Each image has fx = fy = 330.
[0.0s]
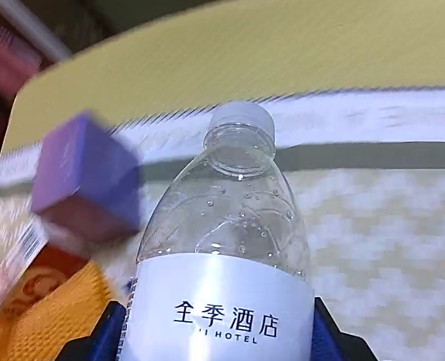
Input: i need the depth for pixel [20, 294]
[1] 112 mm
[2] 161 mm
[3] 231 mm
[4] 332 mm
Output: 3
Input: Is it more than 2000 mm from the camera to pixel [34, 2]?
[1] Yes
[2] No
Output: 2
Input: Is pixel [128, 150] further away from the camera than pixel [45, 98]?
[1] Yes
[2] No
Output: 2
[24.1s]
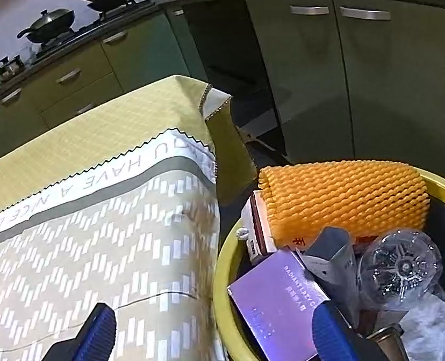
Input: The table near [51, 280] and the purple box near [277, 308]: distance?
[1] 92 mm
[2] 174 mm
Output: 2
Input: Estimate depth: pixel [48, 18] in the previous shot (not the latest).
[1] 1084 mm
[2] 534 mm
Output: 1
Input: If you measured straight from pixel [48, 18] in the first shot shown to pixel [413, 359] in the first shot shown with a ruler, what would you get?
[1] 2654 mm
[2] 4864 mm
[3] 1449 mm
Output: 3
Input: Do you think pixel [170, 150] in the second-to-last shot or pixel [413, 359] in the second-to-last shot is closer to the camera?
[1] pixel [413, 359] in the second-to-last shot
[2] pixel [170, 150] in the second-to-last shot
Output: 1
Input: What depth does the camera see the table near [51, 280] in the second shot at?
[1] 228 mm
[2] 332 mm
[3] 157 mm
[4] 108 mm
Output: 1
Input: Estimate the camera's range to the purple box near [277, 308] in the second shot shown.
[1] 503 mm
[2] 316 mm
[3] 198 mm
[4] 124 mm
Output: 3
